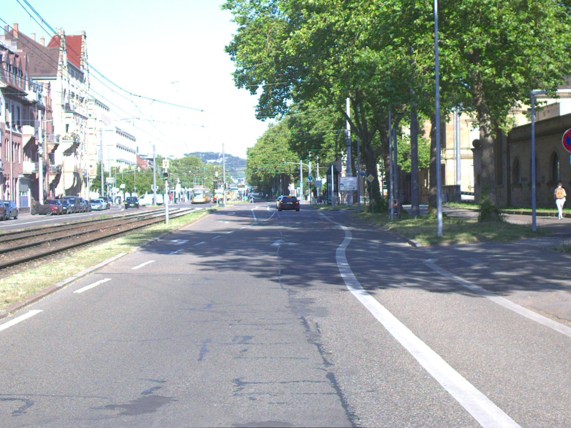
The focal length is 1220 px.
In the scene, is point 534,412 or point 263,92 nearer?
point 534,412

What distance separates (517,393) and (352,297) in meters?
9.01

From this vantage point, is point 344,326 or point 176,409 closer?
point 176,409

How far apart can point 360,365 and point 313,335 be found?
237 centimetres

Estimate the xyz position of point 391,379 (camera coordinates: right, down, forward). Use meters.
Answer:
(0.88, 1.37, 10.17)

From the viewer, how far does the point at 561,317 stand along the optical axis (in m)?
16.1

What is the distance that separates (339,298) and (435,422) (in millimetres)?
10125

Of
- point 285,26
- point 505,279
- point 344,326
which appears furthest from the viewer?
point 285,26

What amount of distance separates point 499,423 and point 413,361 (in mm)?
3019

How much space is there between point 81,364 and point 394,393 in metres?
3.10

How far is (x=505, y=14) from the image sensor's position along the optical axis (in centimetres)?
4060

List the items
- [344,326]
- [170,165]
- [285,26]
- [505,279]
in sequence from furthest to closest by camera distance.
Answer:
[285,26] > [170,165] > [505,279] > [344,326]

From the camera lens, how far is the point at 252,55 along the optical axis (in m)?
72.5

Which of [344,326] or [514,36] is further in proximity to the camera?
[514,36]

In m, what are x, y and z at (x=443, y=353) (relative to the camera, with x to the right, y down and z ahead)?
(1.55, 1.37, 12.04)

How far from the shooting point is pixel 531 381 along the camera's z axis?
1034 cm

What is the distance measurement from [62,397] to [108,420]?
1.04 meters

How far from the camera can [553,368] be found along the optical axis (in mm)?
11149

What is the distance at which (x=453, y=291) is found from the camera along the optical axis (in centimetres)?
2013

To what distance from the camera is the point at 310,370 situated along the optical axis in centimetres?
1076

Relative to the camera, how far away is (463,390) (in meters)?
9.74

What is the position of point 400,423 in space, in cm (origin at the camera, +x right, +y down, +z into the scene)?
(78, 140, 824)

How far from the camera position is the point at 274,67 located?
7711cm
